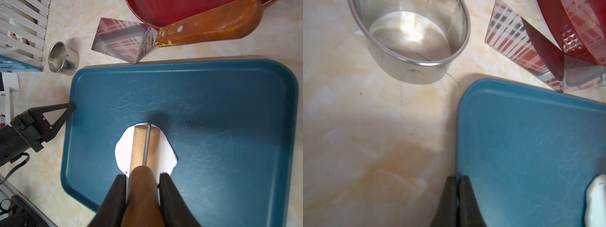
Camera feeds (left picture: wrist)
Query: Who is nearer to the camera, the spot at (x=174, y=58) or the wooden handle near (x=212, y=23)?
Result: The wooden handle near (x=212, y=23)
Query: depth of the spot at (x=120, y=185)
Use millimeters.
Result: 68 millimeters
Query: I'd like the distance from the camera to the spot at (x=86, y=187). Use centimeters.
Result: 26.4 centimeters
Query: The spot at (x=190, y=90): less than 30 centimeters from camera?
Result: Yes
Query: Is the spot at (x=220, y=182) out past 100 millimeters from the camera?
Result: Yes
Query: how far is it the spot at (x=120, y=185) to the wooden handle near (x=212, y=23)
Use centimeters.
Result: 13.8 centimeters
